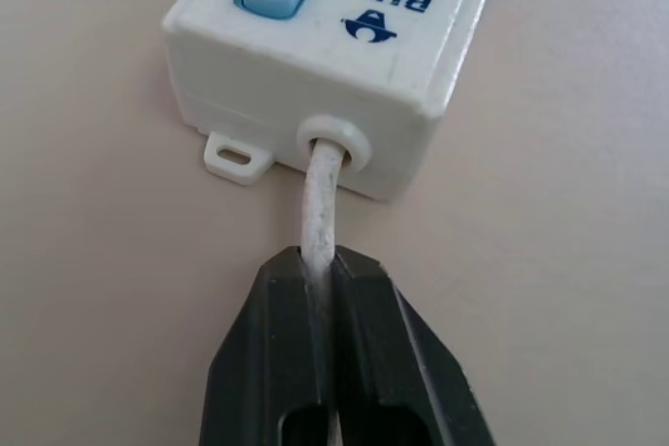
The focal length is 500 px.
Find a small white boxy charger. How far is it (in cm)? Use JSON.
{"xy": [318, 30], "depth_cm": 9.3}
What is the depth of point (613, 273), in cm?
10.6
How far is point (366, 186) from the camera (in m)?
0.11
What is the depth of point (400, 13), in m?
0.10
